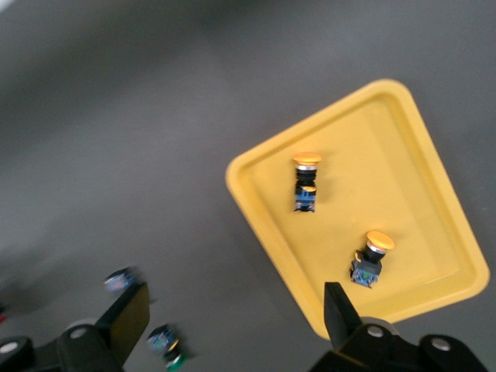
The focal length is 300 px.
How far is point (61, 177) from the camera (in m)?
0.519
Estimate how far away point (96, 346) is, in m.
0.096
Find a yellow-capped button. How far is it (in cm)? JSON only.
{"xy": [377, 239], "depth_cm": 42.6}
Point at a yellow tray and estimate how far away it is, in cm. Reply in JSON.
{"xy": [383, 181], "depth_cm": 43.1}
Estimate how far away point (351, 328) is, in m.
0.112
